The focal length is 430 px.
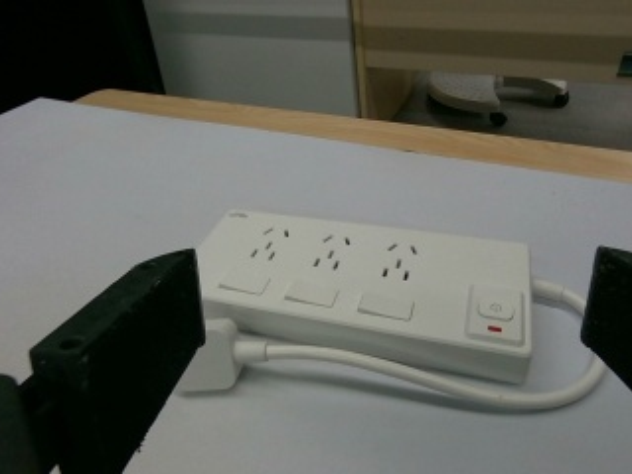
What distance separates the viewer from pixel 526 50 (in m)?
1.21

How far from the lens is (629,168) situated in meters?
0.38

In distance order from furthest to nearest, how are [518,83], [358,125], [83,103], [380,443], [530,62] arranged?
1. [518,83]
2. [530,62]
3. [83,103]
4. [358,125]
5. [380,443]

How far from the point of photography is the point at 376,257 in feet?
0.87

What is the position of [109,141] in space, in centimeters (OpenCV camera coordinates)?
(-23.4, -10.9, 51.1)

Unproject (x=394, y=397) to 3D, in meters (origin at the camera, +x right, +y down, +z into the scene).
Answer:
(0.041, 0.083, 0.219)

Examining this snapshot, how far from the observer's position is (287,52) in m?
1.46

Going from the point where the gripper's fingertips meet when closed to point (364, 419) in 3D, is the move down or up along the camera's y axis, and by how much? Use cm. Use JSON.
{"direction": "down", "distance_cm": 8.5}

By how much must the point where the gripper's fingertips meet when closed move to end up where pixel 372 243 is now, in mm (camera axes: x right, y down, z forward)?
(18, -2, 166)

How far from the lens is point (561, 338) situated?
0.23 metres

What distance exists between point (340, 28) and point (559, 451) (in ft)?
4.57

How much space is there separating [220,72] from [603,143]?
1.42 m

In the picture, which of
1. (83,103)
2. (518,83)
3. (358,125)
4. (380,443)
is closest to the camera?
(380,443)

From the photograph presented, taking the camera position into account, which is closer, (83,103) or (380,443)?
(380,443)

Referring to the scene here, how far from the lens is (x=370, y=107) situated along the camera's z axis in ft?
5.04

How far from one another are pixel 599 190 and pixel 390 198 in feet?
0.55

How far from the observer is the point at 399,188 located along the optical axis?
0.36 metres

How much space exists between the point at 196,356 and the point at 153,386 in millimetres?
157

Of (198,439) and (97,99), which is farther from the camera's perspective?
(97,99)

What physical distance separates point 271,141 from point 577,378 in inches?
13.88

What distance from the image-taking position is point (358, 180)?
14.96 inches

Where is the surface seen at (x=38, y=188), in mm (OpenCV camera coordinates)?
(-270, -47, 444)

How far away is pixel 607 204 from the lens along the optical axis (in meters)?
0.31

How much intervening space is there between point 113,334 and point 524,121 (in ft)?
6.09

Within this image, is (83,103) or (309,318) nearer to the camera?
(309,318)

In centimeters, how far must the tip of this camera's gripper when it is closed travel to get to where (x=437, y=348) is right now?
12.5

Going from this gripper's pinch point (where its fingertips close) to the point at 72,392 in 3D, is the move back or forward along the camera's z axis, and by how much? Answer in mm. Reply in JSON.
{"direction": "back", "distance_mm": 49}
